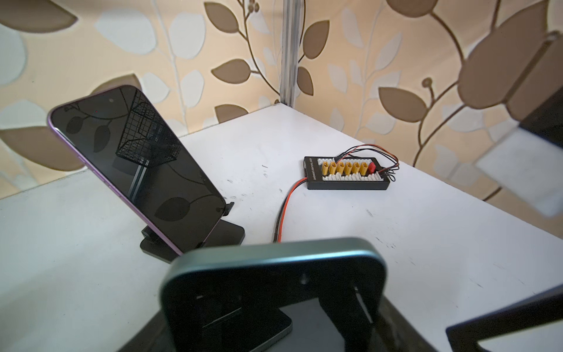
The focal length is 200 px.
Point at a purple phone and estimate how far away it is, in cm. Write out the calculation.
Pixel: (110, 125)
Edge pixels: (112, 190), (173, 132)
Apparent span = sqrt((173 - 112)^2 + (190 - 132)^2) = 84 px
Physical span: about 7.0 cm
Distance from the camera = focal length * physical span / apparent span = 200 * 7.0 / 84 = 16.7 cm
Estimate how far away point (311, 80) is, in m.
0.574
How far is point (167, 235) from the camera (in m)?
0.174
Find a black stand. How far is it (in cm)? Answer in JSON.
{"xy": [227, 233], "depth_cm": 25.8}
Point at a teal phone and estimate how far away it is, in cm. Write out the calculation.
Pixel: (317, 280)
Edge pixels: (160, 294), (381, 294)
Apparent span = 381 - 160 = 221 px
Physical span: about 6.9 cm
Distance from the camera = focal length * physical span / apparent span = 200 * 6.9 / 221 = 6.2 cm
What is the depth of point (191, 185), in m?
0.204
